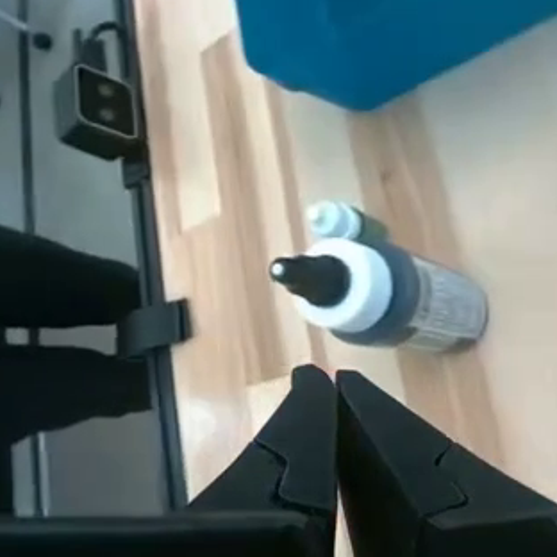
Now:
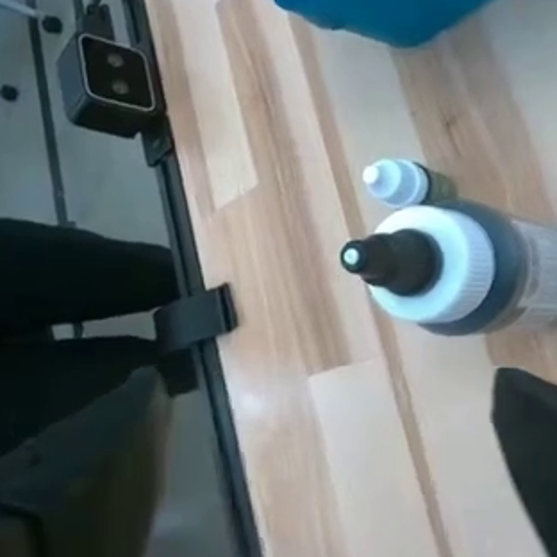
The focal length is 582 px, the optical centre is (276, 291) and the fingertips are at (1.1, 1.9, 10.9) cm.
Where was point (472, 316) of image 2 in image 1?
[374, 329]
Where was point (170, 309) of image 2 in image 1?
[130, 318]
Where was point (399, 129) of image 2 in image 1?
[344, 178]
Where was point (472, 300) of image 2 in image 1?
[372, 315]
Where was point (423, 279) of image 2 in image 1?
[334, 293]
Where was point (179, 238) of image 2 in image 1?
[146, 254]
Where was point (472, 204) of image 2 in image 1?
[389, 244]
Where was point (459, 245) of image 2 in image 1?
[365, 270]
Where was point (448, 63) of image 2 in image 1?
[389, 128]
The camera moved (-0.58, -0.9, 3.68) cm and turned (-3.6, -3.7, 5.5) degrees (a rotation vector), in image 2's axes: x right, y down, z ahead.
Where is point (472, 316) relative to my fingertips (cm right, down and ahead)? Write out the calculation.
In image 1: (374, 329)
Lens distortion: small
Corrected for the turn = (374, 329) rotated by (3.6, 3.7, -5.5) degrees = (414, 281)
Disparity in x = 414 - 472 = -58 px
Pixels from centre = 414 - 276 = 138 px
Depth = (focal length * move right - pixels from centre * move ahead) / disparity = (582 * (-0.58) - 138 * 3.68) / (-58) = (-337.56 - 507.84) / (-58) = -845.4 / (-58) = 14.6 cm
Right of the camera = (x - centre x) * depth / focal length = (472 - 276) * 14.6 / 582 = 4.9 cm
Down from the camera = (y - centre y) * depth / focal length = (316 - 291) * 14.6 / 582 = 0.6 cm
Offset = (right, down, depth) - fingertips = (4.9, 0.6, 14.6) - (1.1, 1.9, 10.9) = (3.8, -1.3, 3.7) cm
Between the fingers? no
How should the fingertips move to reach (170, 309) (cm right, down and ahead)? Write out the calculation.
In image 1: (130, 318)
Lens distortion: small
Corrected for the turn = (130, 318) rotated by (3.6, 3.7, -5.5) degrees = (171, 293)
Disparity in y = 293 - 309 = -16 px
Pixels from centre = 293 - 291 = 2 px
Depth = (focal length * move down - pixels from centre * move ahead) / disparity = (582 * (-0.9) - 2 * 3.68) / (-16) = (-523.8 - 7.36) / (-16) = -531.16 / (-16) = 33.2 cm
Right of the camera = (x - centre x) * depth / focal length = (170 - 276) * 33.2 / 582 = -6.0 cm
Down from the camera = (y - centre y) * depth / focal length = (309 - 291) * 33.2 / 582 = 1.0 cm
Offset = (right, down, depth) - fingertips = (-6.0, 1.0, 33.2) - (1.1, 1.9, 10.9) = (-7.1, -0.9, 22.3) cm
Between the fingers? no
